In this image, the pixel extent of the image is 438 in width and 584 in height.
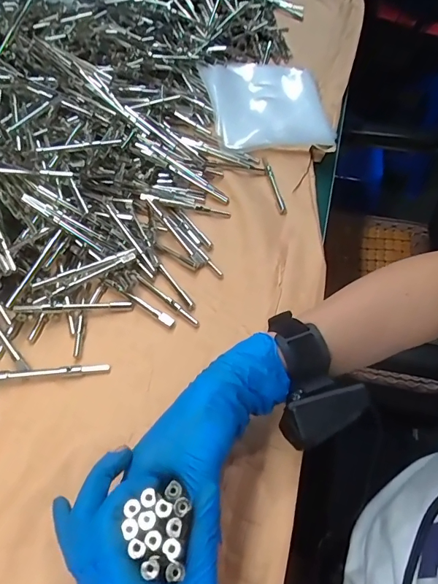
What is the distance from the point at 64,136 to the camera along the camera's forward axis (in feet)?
1.717

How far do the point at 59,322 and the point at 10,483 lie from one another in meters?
0.154

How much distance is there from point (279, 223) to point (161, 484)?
355 millimetres

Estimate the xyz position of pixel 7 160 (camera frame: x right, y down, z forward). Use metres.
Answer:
(-0.232, -0.144, 0.460)

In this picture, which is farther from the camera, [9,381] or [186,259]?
[186,259]

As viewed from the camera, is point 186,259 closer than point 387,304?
No

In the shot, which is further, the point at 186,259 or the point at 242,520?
the point at 186,259

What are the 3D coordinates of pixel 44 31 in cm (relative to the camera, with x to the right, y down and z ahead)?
(-25.8, -38.5, 61.7)

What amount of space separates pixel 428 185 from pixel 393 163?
0.145 metres

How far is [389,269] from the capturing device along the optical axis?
35.7cm

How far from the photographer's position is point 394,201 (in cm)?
110.5

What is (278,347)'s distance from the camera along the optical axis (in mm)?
316

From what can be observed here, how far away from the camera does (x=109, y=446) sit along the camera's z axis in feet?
1.145

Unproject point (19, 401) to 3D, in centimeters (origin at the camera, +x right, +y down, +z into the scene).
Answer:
(-18.0, 9.9, 37.7)

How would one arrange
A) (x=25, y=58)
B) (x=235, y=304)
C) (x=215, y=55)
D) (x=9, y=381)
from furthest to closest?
1. (x=215, y=55)
2. (x=25, y=58)
3. (x=235, y=304)
4. (x=9, y=381)

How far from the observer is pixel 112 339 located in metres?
0.420

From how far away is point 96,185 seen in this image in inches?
20.88

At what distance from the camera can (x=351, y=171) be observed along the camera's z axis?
100.8 cm

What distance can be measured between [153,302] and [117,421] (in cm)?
13.3

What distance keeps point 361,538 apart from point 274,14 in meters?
0.997

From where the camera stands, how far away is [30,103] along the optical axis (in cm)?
52.7

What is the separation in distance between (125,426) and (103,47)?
22.94 inches

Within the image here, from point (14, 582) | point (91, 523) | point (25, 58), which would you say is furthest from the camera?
point (25, 58)
